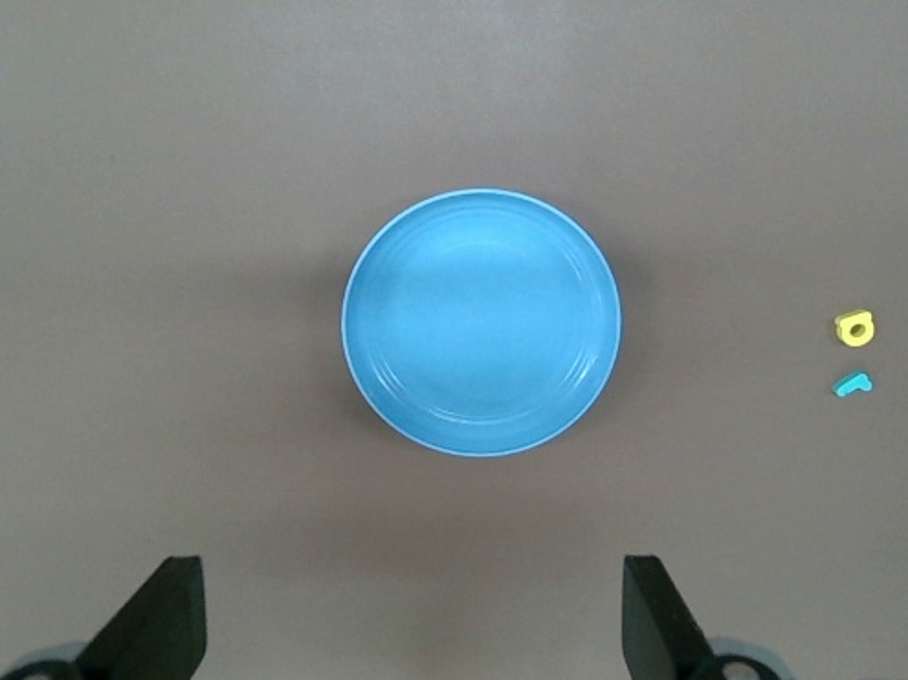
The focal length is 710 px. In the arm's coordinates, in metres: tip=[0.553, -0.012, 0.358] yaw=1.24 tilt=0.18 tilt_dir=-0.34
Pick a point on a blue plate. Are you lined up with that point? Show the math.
Blue plate: pixel (481, 318)
Going straight down, the gripper lands at: (446, 255)
Gap right in the picture ≈ 0.024 m
Gap up in the picture ≈ -0.047 m
Picture right, in the arm's axes = (cos(yaw), sin(yaw)) = (cos(1.24), sin(1.24)) = (0.325, 0.946)
Picture up, in the arm's axes = (-sin(yaw), cos(yaw)) = (-0.946, 0.325)
Move = gap right × picture right + gap up × picture up = 0.024 × (0.325, 0.946) + (-0.047) × (-0.946, 0.325) = (0.052, 0.007) m
Target = tip + move = (0.553, -0.012) + (0.052, 0.007) = (0.605, -0.005) m
Length of the move = √(0.052² + 0.007²) = 0.052 m
Lined up (within 0.02 m)? 0.052 ≥ 0.02, so no
